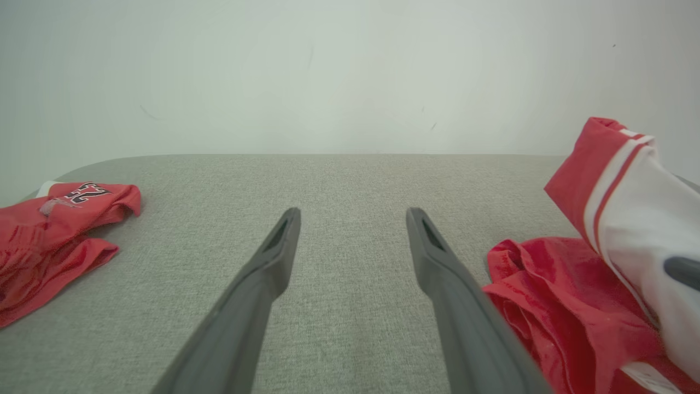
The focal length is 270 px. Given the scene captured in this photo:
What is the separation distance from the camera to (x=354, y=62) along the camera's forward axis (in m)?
0.480

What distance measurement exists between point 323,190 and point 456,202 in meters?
0.141

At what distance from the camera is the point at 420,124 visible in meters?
0.551

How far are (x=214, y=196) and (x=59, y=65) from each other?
438 mm

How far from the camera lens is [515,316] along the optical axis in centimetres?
15.2

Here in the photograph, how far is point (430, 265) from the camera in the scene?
0.264 feet

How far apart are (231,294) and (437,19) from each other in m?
0.542

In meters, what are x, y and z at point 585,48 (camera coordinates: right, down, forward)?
(0.475, -0.279, 0.506)

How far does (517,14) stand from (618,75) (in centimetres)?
29.1

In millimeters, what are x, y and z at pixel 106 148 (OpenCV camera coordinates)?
(-457, -78, 497)

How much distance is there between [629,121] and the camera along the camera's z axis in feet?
1.948

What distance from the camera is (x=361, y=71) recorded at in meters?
0.488

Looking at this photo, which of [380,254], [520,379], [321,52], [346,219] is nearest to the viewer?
[520,379]

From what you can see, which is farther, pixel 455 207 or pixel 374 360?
pixel 455 207

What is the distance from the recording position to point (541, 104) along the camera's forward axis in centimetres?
55.4

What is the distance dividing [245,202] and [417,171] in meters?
0.210

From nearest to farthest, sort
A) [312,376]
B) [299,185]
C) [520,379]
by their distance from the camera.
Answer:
[520,379], [312,376], [299,185]

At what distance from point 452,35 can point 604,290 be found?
46.8cm

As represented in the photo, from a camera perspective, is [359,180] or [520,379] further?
[359,180]

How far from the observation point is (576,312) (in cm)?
12.8

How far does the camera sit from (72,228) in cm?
18.6

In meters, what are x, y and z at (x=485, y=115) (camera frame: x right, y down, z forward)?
(0.291, -0.154, 0.555)
